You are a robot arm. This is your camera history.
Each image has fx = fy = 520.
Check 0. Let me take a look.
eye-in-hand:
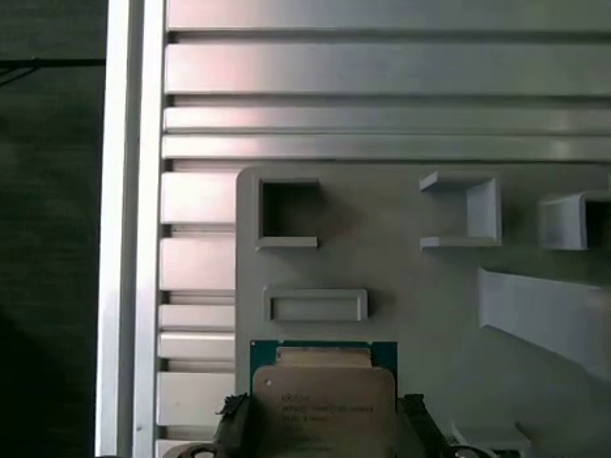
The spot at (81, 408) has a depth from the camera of 1139 millimeters.
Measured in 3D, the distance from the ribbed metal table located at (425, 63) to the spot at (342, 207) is 102 millimeters.
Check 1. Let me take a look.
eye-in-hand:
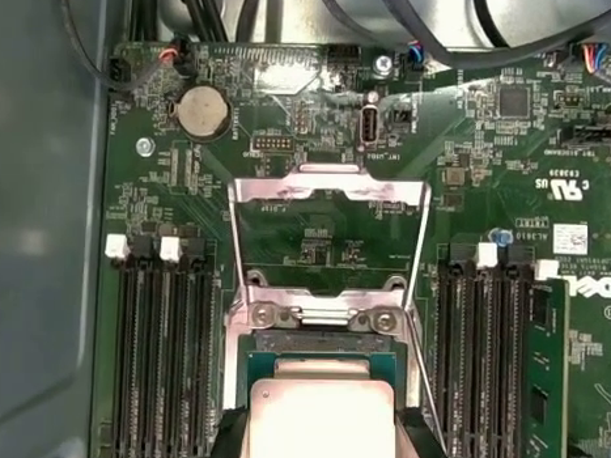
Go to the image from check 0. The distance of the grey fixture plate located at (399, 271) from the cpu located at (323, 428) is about 161 millimeters.
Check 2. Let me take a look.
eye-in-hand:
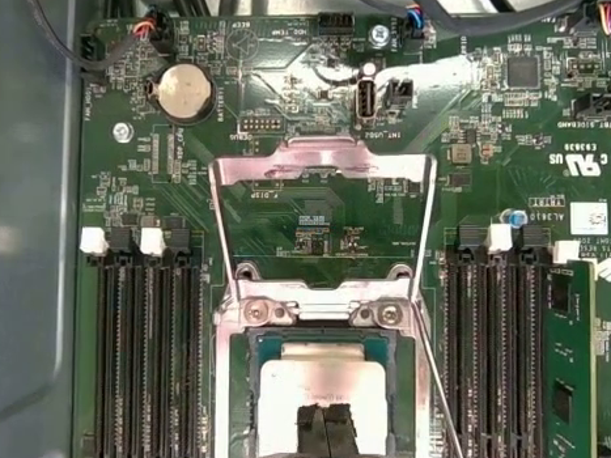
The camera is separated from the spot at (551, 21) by 187 millimeters.
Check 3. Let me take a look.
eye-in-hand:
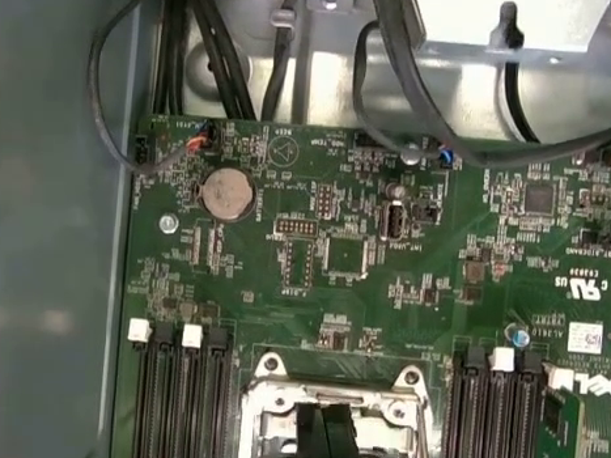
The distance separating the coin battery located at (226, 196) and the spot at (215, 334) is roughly 52 millimeters.
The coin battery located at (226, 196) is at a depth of 203 millimeters.
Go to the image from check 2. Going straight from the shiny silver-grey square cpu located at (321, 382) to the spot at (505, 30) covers 137 millimeters.
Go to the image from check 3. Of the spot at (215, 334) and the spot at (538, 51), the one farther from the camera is the spot at (215, 334).
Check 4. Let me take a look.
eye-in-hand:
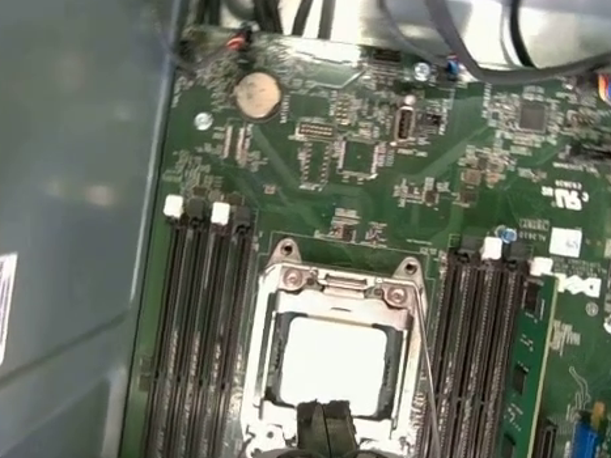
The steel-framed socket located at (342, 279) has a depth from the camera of 229 millimeters.
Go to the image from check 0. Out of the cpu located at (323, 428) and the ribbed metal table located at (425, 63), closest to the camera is the cpu.
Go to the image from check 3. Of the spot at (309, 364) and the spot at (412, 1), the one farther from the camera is the spot at (309, 364).
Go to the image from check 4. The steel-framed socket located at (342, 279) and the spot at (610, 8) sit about 180 millimeters from each other.
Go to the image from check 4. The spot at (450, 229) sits 234 millimeters from the camera.
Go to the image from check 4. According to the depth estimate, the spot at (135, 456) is 239 millimeters from the camera.
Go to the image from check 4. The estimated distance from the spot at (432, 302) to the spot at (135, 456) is 153 millimeters.
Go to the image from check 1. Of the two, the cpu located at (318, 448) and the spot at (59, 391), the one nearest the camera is the cpu located at (318, 448).
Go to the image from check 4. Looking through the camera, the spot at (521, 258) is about 218 millimeters away.
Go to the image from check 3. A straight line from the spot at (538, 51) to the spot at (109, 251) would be 160 millimeters long.
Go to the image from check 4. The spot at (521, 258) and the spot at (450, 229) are 32 millimeters apart.
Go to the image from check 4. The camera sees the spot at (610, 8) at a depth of 242 millimeters.
